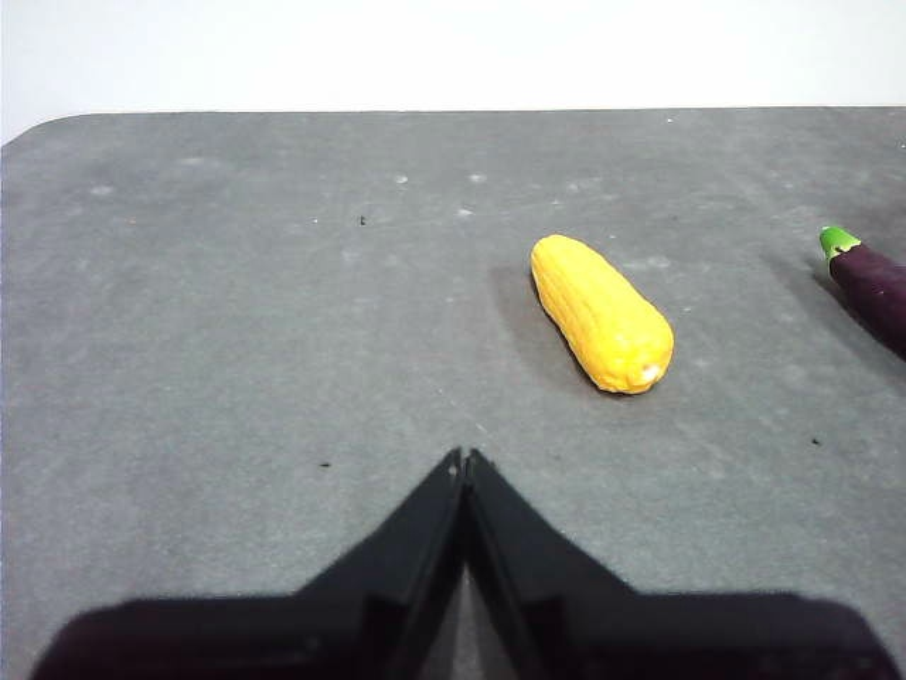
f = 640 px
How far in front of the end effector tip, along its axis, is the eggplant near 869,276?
23.5 centimeters ahead.
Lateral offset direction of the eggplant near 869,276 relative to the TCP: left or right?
right
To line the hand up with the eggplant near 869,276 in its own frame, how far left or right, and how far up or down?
It's 22.6 centimeters to the right and 2.1 centimeters down.
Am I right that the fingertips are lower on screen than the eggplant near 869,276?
Yes.
